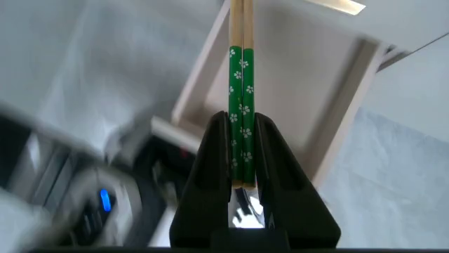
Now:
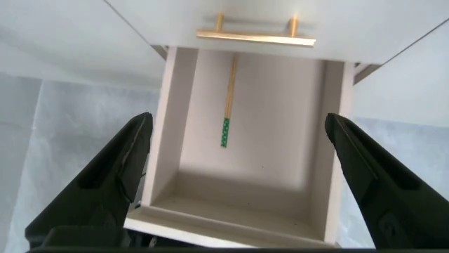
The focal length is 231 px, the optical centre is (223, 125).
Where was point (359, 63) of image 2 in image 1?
[391, 49]
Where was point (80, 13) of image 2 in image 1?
out of view
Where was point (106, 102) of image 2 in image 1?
[143, 37]
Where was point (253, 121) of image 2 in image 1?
[279, 81]
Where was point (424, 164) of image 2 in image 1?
[415, 170]
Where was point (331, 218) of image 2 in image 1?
[323, 169]
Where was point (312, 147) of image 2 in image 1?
[323, 117]
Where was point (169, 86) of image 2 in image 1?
[220, 25]
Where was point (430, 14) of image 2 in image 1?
out of view
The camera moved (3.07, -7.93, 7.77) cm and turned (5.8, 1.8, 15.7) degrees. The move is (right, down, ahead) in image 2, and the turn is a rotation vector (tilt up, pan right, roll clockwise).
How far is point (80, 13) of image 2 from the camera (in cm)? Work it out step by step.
Match in image 1: out of view, so can't triangulate
Depth ≈ 34.5 cm
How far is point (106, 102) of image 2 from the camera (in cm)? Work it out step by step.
Match in image 1: (143, 37)
Lens distortion: small
Corrected for the turn = (143, 37) rotated by (-5.8, -1.8, -15.7) degrees = (120, 87)
Disparity in y = 87 - 102 = -15 px
Pixels from centre = 87 - 125 = -38 px
Depth = (focal length · move down - pixels from centre · move ahead) / disparity = (231 · (-7.93) - (-38) · 7.77) / (-15) = (-1831.83 - (-295.26)) / (-15) = -1536.57 / (-15) = 102.4 cm
